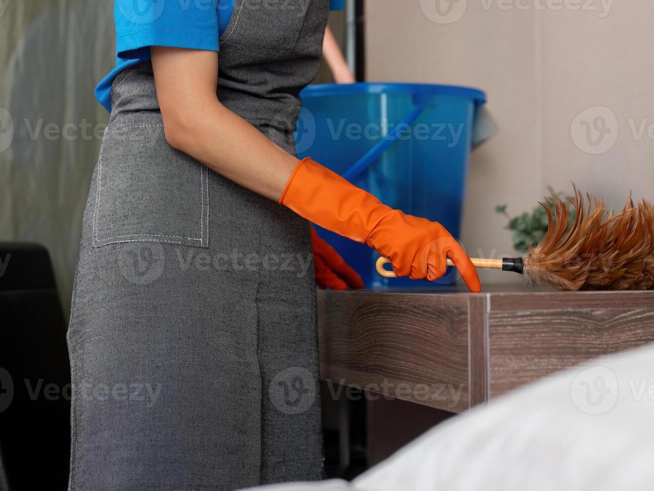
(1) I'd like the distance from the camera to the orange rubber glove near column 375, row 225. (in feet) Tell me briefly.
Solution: Approximately 4.4 feet.
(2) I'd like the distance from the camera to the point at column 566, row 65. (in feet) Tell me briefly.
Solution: Approximately 6.2 feet.
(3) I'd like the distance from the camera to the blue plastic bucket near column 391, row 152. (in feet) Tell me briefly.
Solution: Approximately 5.6 feet.
